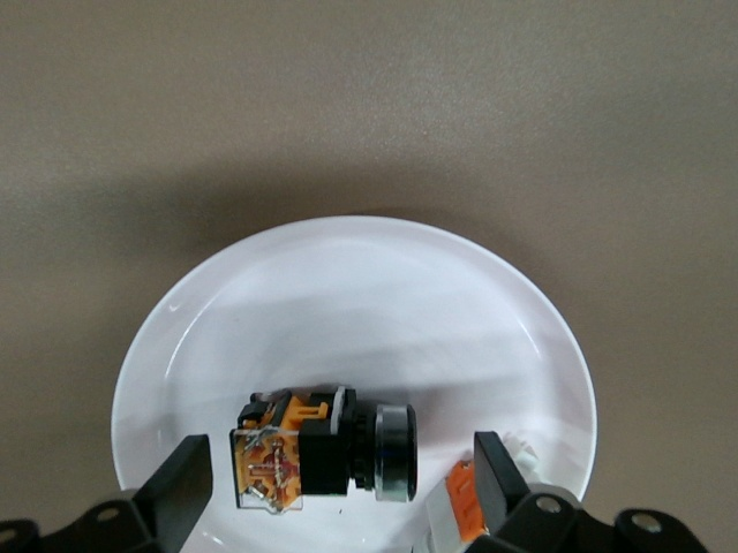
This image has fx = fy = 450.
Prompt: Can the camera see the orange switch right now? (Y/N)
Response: Y.

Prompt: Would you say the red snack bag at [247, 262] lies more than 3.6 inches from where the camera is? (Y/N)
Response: I can't answer that: there isn't a red snack bag in the photo.

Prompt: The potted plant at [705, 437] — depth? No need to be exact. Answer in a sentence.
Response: The camera can't see the potted plant from here.

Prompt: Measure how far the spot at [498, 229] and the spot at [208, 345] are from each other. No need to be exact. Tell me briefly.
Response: roughly 5 inches

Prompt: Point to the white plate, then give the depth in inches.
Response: [347, 289], 7 inches

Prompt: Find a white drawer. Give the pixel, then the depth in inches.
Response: This image doesn't seem to have a white drawer in it.

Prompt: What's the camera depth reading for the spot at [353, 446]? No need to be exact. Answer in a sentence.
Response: The depth is 6 inches.

